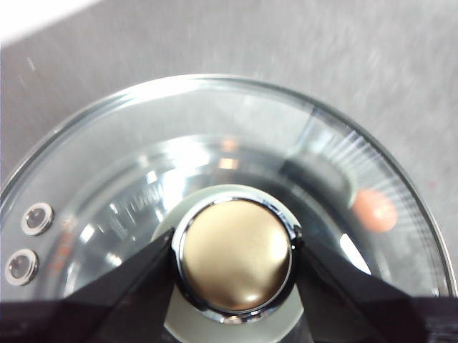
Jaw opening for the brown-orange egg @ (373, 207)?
Something like 1.2 in.

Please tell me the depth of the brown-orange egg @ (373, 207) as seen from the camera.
I'd say 8.1 in.

